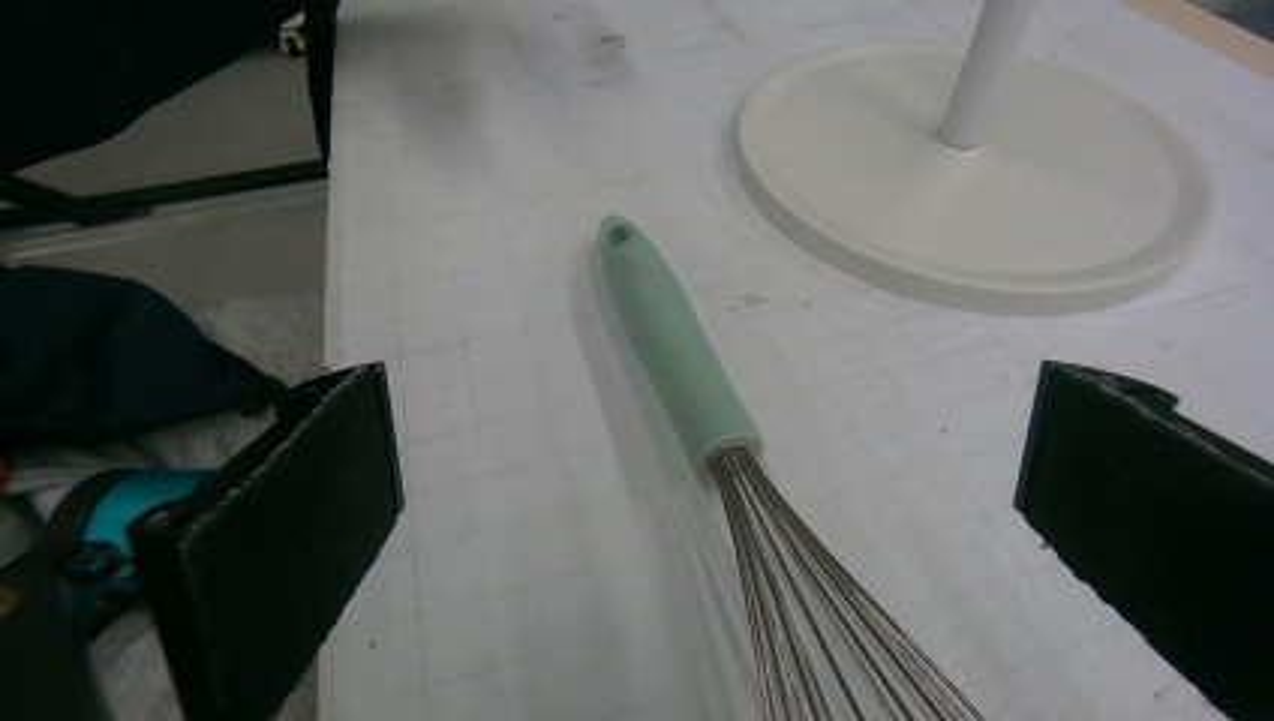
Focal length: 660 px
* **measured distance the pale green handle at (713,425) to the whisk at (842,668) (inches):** 3
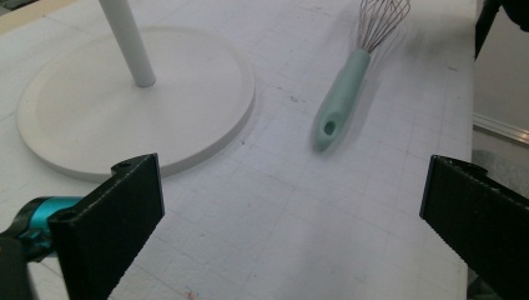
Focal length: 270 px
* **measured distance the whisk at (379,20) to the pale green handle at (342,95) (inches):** 8
